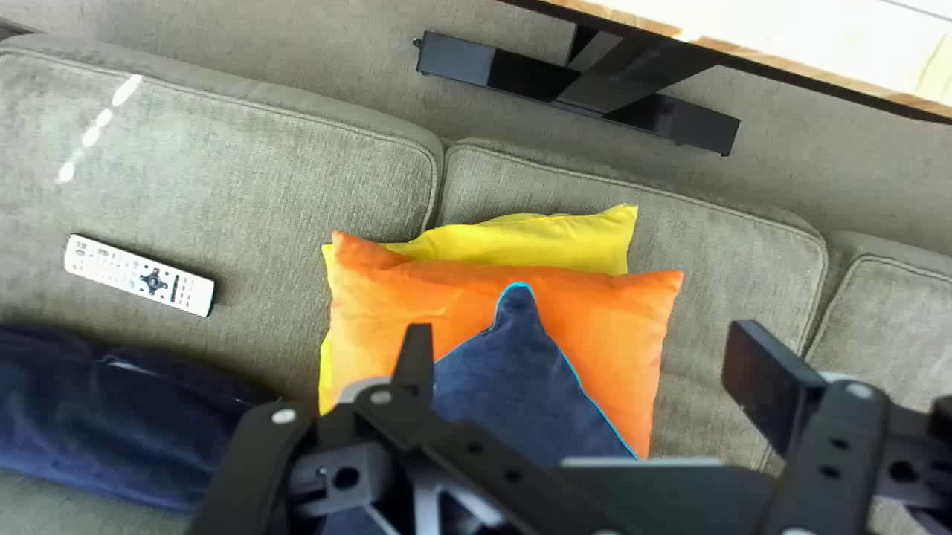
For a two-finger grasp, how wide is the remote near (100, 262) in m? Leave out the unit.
0.051
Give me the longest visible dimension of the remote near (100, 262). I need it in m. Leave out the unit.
0.197
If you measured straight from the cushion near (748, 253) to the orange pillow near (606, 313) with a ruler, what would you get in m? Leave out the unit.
0.300
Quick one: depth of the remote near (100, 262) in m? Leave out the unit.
0.714
